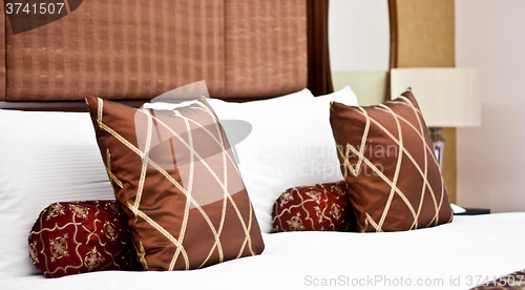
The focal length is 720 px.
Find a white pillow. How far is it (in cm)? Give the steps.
Position in the image: (284, 145)
Edge pixels: (248, 193), (345, 87)
Apparent span = √((345 − 248)² + (193 − 87)²) = 144 px
Actual span ≈ 45.0 cm
Distance = focal length × actual span ÷ apparent span = 720 × 45.0 ÷ 144 = 225.0 cm
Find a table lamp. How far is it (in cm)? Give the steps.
Position in the image: (441, 98)
Edge pixels: (393, 68), (479, 125)
Apparent span = √((479 − 393)² + (125 − 68)²) = 103 px
Actual span ≈ 42.4 cm
Distance = focal length × actual span ÷ apparent span = 720 × 42.4 ÷ 103 = 296.4 cm
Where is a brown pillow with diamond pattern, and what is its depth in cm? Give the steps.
Position in the image: (176, 185)
Edge pixels: (90, 97), (229, 259)
Apparent span = √((229 − 90)² + (259 − 97)²) = 213 px
Actual span ≈ 50.8 cm
Distance = focal length × actual span ÷ apparent span = 720 × 50.8 ÷ 213 = 171.7 cm
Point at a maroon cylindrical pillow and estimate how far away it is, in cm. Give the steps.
Position in the image: (81, 239)
Edge pixels: (29, 241), (129, 237)
Apparent span = √((129 − 29)² + (241 − 237)²) = 100 px
Actual span ≈ 23.1 cm
Distance = focal length × actual span ÷ apparent span = 720 × 23.1 ÷ 100 = 166.3 cm
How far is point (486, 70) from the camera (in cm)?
348.0
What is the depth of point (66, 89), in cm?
213.1
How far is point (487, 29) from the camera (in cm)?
346.5
